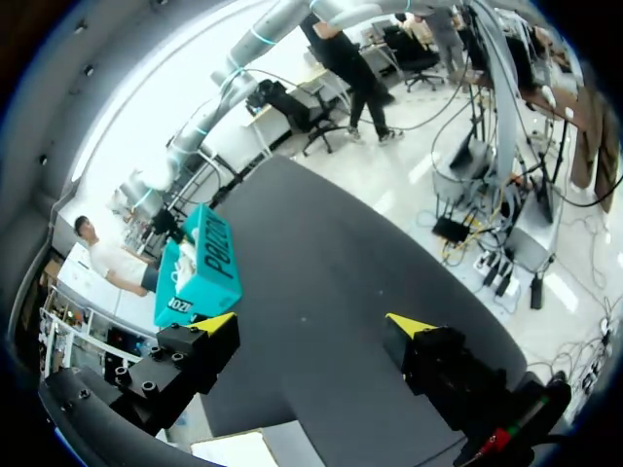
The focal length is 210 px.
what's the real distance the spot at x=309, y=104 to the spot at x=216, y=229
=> Approximately 2971 millimetres
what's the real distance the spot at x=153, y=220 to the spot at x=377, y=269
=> Approximately 740 millimetres
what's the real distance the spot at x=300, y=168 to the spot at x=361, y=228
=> Approximately 418 millimetres
